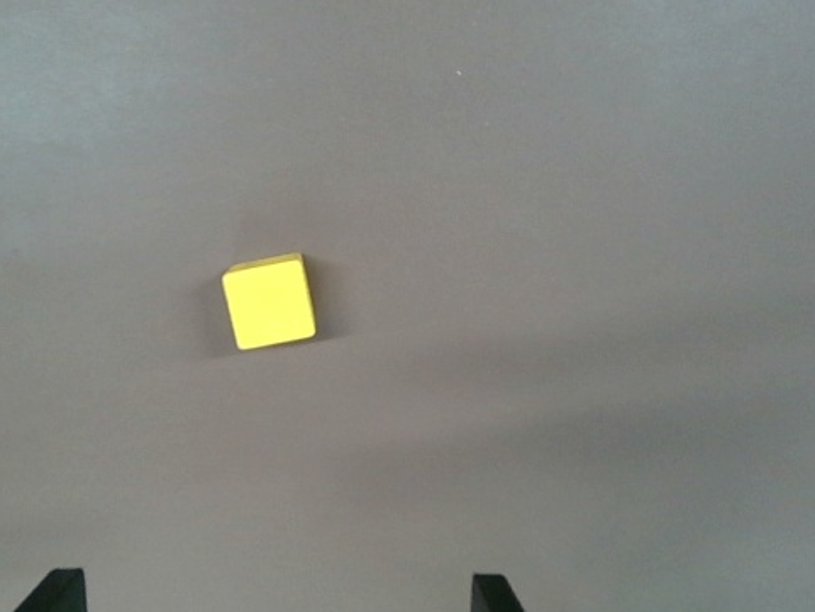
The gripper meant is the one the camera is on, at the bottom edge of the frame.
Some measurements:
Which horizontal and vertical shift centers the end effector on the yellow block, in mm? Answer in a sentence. In the plane at right angles to the fingers, the tool must move to align with the yellow block by 23mm left and 64mm up.
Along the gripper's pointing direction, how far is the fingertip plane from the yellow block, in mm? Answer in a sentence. Depth-wise, along the approach, the yellow block lies in front of the fingers by 247mm.
